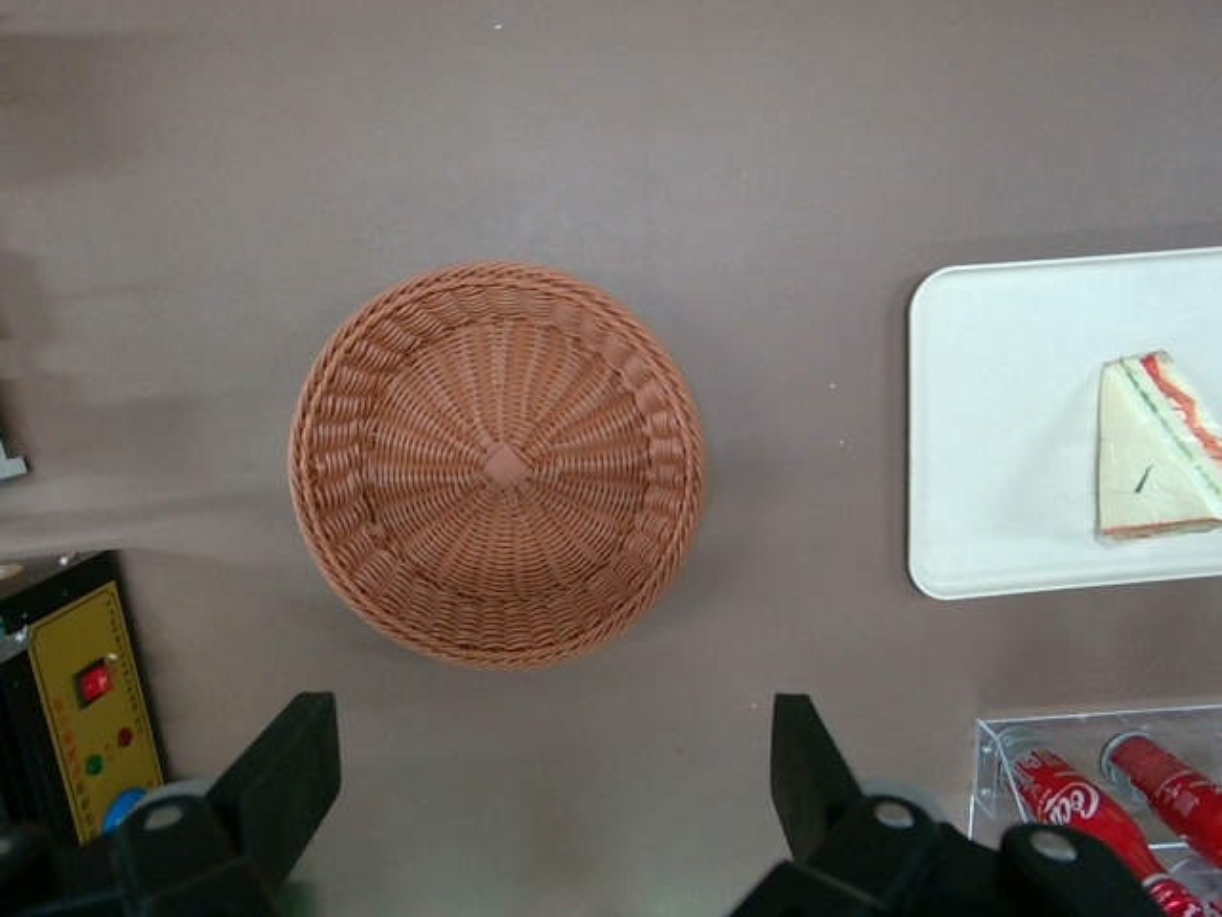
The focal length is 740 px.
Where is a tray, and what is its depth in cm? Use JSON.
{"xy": [993, 440], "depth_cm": 58.8}
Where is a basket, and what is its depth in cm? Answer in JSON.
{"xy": [501, 465], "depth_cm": 56.6}
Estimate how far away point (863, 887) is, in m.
0.087
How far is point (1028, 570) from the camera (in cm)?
61.0
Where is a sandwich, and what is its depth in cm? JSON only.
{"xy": [1156, 447], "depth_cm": 53.2}
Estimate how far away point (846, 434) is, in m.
0.585
